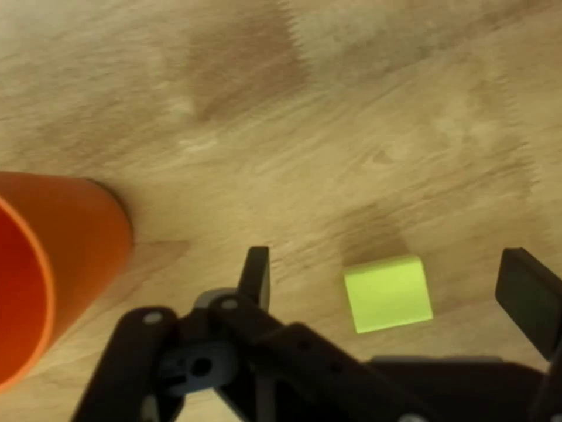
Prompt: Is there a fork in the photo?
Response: No, there is no fork in view.

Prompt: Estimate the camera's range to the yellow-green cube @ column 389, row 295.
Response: 18 centimetres

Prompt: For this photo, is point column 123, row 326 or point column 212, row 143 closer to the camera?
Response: Point column 123, row 326

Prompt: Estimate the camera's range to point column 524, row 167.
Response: 20 centimetres

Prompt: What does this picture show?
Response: A black robot gripper is open around a yellow-green block on a wooden surface, with an orange cup lying on its side to the left.

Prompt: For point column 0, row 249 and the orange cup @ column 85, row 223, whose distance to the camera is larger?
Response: Point column 0, row 249

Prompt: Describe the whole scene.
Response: The view looks down at a light wooden surface with visible grain. An orange cup-like container is partly in view at the left edge, and a small yellow-green block sits toward the lower right. Black gripper parts reach in along the bottom, with a finger on either side of the block.

